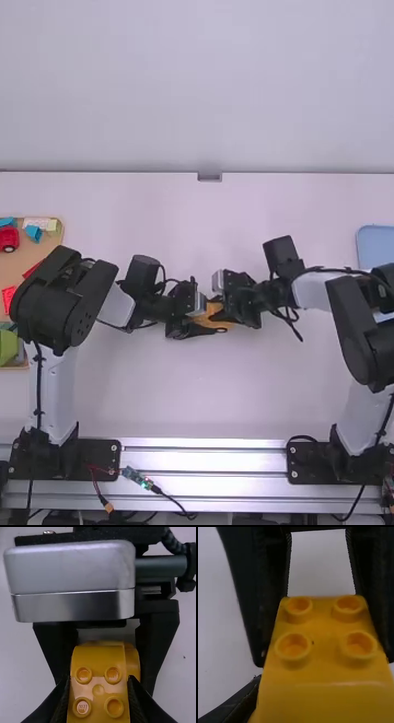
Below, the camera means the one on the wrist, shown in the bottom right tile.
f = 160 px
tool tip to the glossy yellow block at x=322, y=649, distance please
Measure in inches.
2.1 inches.

